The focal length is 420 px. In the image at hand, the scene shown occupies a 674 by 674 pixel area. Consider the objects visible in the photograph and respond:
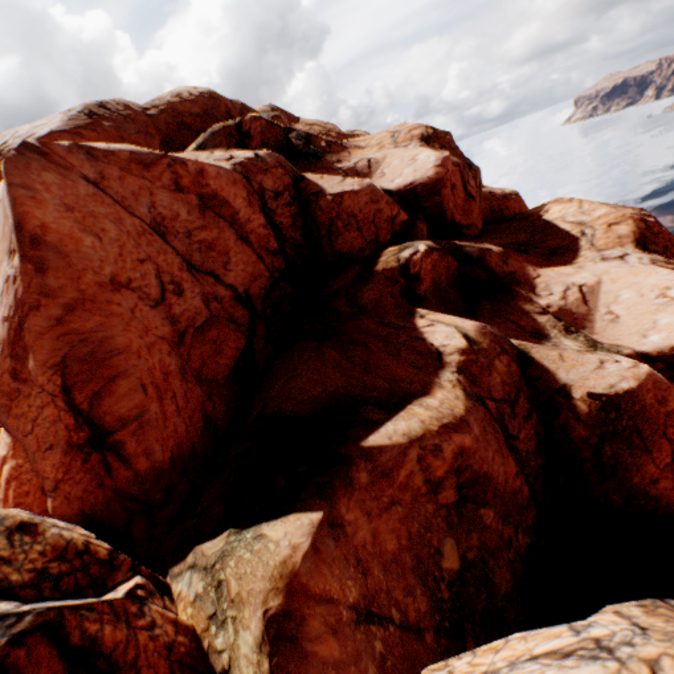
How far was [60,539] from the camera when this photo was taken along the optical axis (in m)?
8.18

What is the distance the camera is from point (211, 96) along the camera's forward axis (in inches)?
1270

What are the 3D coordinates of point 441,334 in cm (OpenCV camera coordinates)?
(404, -9, 1673)

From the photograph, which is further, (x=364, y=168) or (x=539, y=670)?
(x=364, y=168)

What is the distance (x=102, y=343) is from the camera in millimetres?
11844

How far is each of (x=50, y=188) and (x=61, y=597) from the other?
38.3 ft

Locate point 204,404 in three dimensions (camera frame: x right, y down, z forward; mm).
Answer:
(-4666, 2379, 14588)

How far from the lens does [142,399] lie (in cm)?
1177

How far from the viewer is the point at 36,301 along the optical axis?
11263 millimetres

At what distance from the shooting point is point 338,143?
32331mm

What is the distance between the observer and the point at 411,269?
20.1m

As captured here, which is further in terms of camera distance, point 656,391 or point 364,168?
point 364,168

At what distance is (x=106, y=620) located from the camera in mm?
6405

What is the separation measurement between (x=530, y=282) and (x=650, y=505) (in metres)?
11.4

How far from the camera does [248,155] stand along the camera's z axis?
23.6 meters

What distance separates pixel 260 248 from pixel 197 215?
3548 millimetres

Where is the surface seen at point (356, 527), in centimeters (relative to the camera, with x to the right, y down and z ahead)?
(42, 416, 916)

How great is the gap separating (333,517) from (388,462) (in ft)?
7.83

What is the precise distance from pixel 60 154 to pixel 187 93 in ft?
67.6

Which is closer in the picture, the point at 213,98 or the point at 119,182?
the point at 119,182

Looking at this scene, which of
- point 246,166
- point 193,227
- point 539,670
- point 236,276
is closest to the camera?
point 539,670

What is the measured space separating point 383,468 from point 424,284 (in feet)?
39.0

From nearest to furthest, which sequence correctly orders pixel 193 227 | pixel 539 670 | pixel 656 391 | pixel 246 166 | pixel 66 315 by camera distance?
pixel 539 670, pixel 66 315, pixel 656 391, pixel 193 227, pixel 246 166
